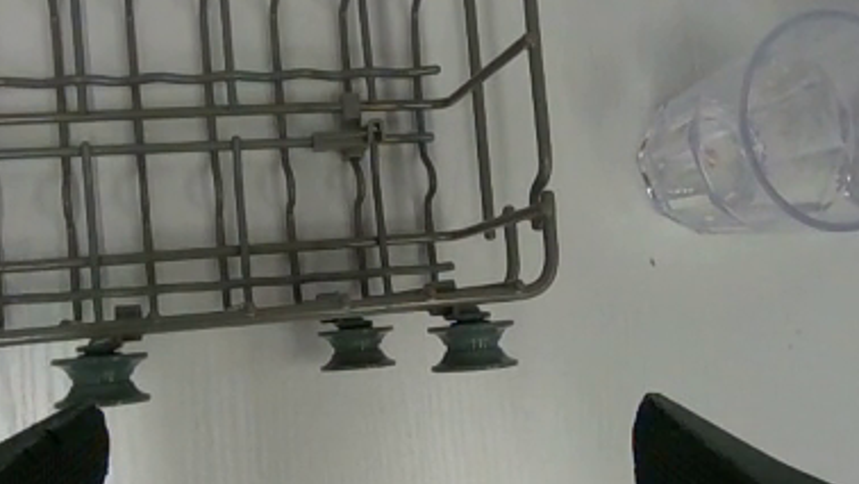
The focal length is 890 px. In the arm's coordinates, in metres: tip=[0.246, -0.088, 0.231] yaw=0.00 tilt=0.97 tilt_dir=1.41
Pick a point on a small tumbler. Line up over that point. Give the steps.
Small tumbler: pixel (805, 132)
Where the gripper would land: (246, 389)
Offset right in the picture ≈ 0.266 m
Offset up in the picture ≈ 0.120 m
Picture right, in the arm's axes = (cos(yaw), sin(yaw)) = (cos(0.00), sin(0.00)) = (1.000, 0.000)
Picture up, in the arm's axes = (-sin(yaw), cos(yaw)) = (0.000, 1.000)
Move = offset right × picture right + offset up × picture up = 0.266 × (1.000, 0.000) + 0.120 × (0.000, 1.000) = (0.266, 0.120) m
New position = tip + move = (0.246, -0.088) + (0.266, 0.120) = (0.512, 0.032) m
Length of the move = √(0.266² + 0.120²) = 0.292 m
Lined up already (within 0.02 m)? 0.292 ≥ 0.02, so no
